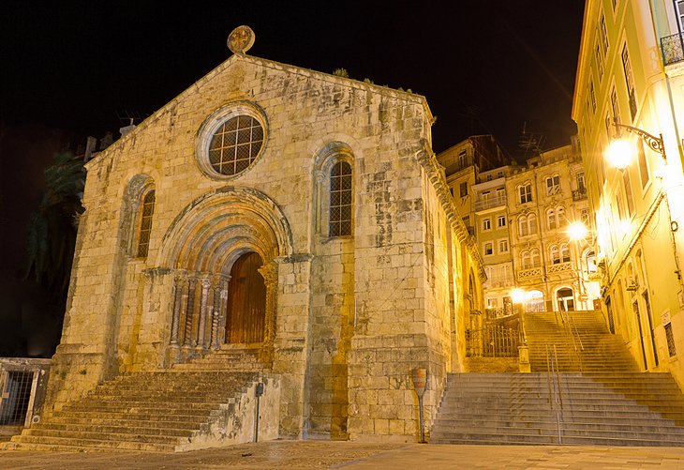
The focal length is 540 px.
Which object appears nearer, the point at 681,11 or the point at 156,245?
the point at 681,11

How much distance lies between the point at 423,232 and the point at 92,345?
1002 cm

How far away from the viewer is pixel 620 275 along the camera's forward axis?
58.2ft

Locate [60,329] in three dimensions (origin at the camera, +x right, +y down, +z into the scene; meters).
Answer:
(-13.67, 4.60, 26.27)

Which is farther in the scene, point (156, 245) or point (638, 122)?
point (156, 245)

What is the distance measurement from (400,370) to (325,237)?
409 centimetres

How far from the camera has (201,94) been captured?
56.2 feet

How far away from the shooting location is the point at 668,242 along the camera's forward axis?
1155cm

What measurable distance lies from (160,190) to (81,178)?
1702 cm

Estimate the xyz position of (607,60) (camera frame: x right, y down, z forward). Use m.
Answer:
(8.13, -5.34, 16.56)

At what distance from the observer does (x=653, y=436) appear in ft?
34.3

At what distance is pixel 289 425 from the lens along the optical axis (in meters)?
12.7

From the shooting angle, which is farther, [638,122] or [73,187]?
[73,187]

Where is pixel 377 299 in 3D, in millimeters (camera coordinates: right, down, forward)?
(834, 1534, 12836)

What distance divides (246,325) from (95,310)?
14.7ft

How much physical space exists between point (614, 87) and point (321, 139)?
8845 millimetres

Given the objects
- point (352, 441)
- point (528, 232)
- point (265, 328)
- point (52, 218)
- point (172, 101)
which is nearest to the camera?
point (352, 441)

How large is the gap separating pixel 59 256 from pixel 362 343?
866 inches

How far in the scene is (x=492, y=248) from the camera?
3894 centimetres

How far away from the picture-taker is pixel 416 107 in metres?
14.0

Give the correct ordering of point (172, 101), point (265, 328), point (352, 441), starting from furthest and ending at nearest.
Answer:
point (172, 101) → point (265, 328) → point (352, 441)

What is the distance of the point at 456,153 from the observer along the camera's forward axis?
43.8 meters

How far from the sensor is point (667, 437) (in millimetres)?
10359
